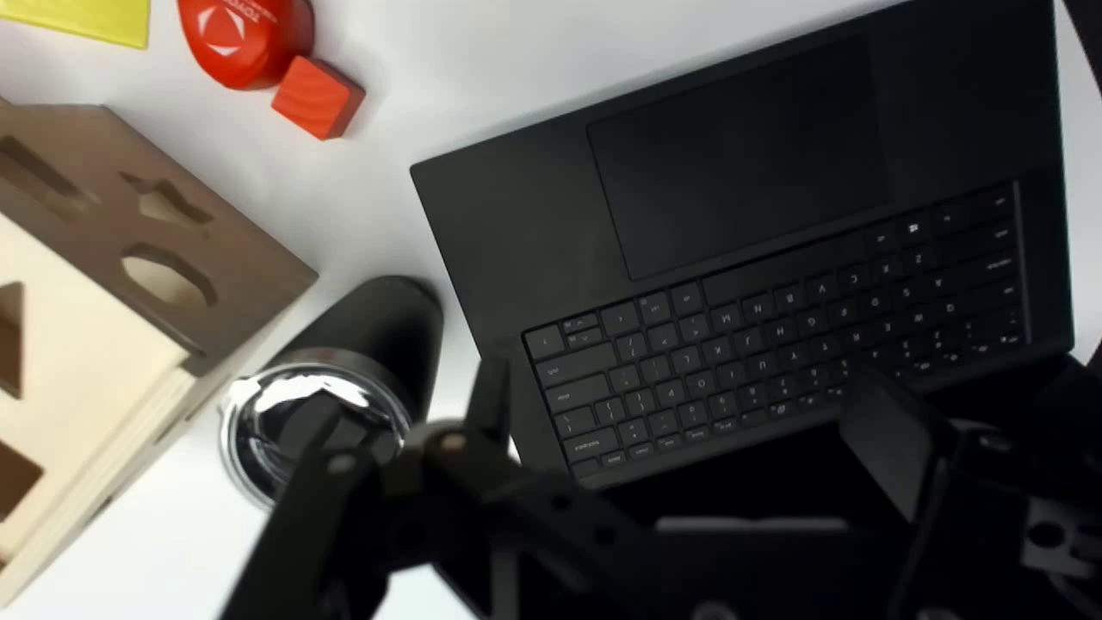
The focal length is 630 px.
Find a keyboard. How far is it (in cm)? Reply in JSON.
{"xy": [717, 356], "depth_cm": 37.8}
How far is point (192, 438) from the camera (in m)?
0.386
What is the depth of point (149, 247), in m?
0.263
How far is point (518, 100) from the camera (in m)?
0.337
